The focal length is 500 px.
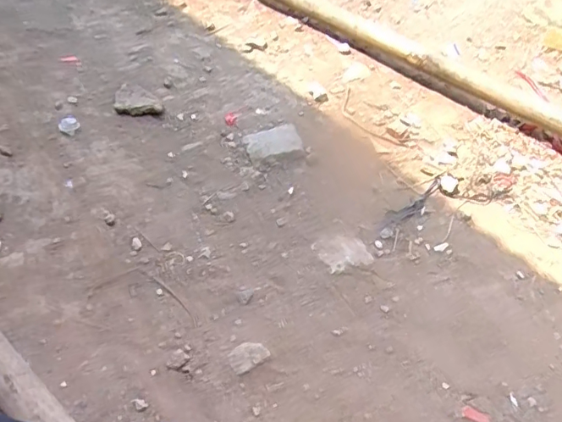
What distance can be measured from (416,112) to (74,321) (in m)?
0.968

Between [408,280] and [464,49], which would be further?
[464,49]

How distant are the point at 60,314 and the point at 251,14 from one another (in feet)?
3.548

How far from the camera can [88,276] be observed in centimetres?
93.2

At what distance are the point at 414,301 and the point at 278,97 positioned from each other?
634mm

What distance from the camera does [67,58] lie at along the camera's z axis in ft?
4.217

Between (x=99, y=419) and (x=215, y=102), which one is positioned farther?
(x=215, y=102)

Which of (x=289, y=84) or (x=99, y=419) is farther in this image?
(x=289, y=84)

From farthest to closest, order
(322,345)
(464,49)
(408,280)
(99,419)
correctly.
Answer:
1. (464,49)
2. (408,280)
3. (322,345)
4. (99,419)

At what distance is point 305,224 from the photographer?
1059 millimetres

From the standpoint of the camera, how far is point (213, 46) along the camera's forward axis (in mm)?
1453

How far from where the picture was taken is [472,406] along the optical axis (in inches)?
33.11

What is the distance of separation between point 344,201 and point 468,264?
0.288 metres

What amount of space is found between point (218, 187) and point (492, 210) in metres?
0.614

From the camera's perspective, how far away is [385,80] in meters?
1.406

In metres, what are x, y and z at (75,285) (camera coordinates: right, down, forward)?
(-0.375, 0.135, 0.919)

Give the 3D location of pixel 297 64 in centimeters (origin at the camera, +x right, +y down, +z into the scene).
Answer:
(4.6, -41.0, 140.9)

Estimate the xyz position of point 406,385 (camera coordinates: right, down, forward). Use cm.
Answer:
(21.3, 29.6, 85.1)

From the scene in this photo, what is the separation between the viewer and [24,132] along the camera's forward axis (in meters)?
1.129

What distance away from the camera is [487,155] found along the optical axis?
1242 millimetres

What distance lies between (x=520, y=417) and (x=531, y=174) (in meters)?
0.602

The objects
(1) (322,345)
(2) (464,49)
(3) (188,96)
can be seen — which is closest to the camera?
(1) (322,345)

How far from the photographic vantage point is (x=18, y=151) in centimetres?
108.5
